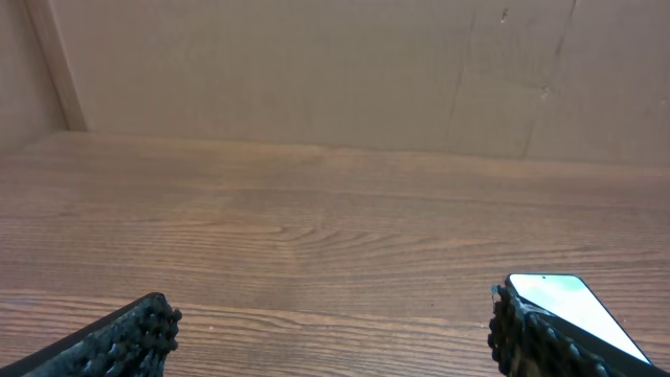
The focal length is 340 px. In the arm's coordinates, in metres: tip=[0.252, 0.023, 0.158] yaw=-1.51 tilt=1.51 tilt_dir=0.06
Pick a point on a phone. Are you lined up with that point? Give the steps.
Phone: at (559, 292)
Spot straight below the gripper: below the image
Gap right in the image ≈ 0.226 m
Gap up in the image ≈ 0.166 m
Image right, in the arm's axes = (cos(yaw), sin(yaw)) = (cos(-1.51), sin(-1.51)) = (0.061, -0.998)
Image up, in the arm's axes = (-sin(yaw), cos(yaw)) = (0.998, 0.061)
Move = gap right × image right + gap up × image up = 0.226 × (0.061, -0.998) + 0.166 × (0.998, 0.061) = (0.179, -0.215) m
Target = tip + move = (0.252, 0.023) + (0.179, -0.215) = (0.431, -0.192) m
Length of the move = √(0.179² + (-0.215)²) = 0.280 m
Lined up (within 0.02 m)? 0.280 ≥ 0.02, so no
